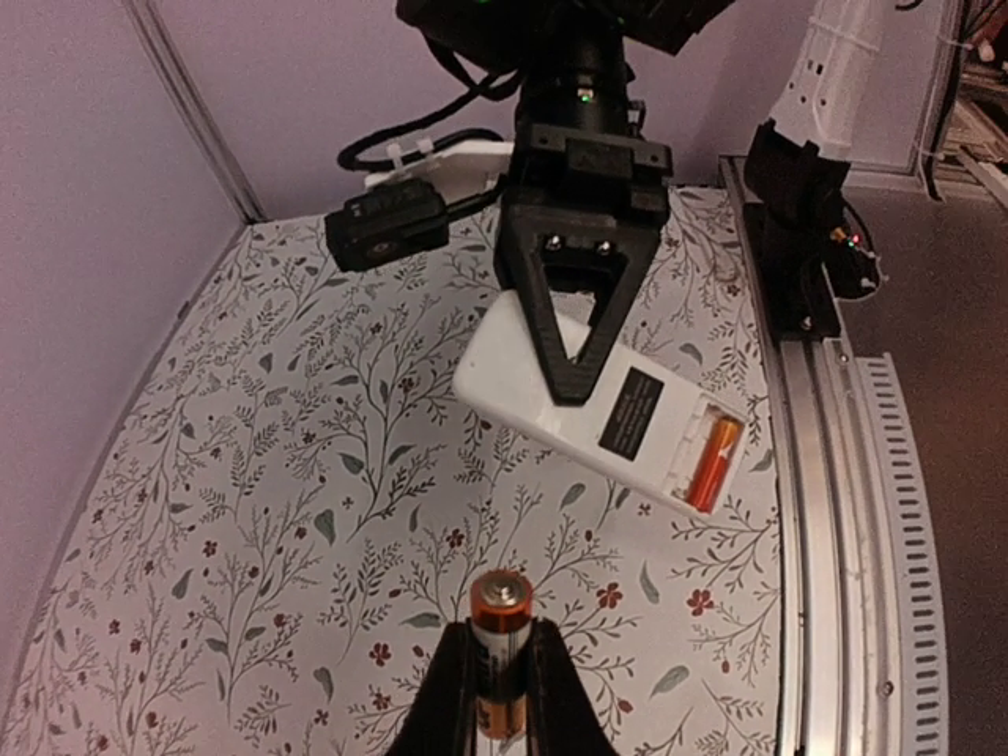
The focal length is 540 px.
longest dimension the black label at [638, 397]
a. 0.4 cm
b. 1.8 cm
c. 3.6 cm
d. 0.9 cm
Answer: c
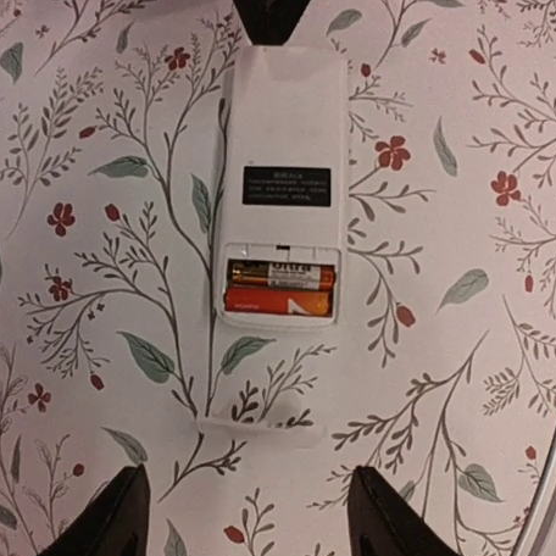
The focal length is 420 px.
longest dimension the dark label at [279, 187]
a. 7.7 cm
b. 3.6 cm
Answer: b
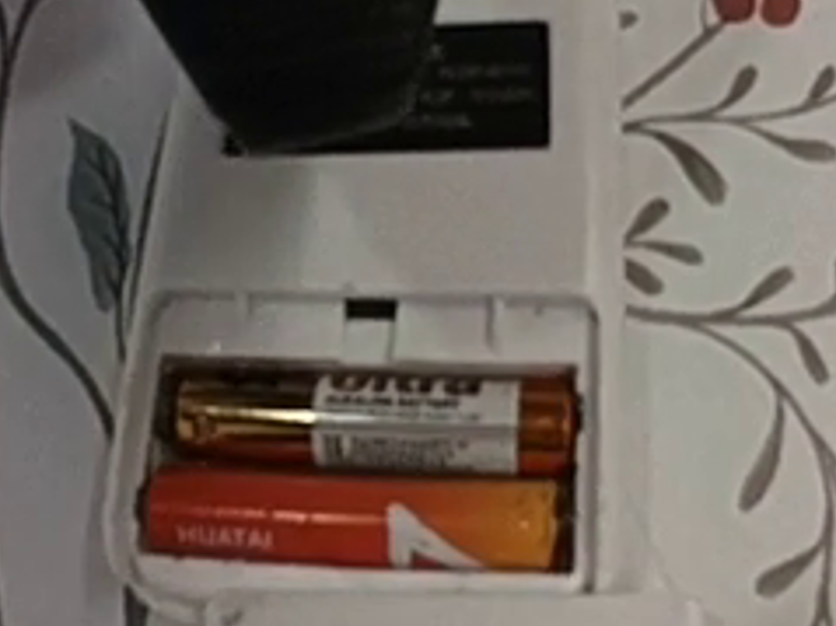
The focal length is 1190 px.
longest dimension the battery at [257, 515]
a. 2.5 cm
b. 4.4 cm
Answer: b
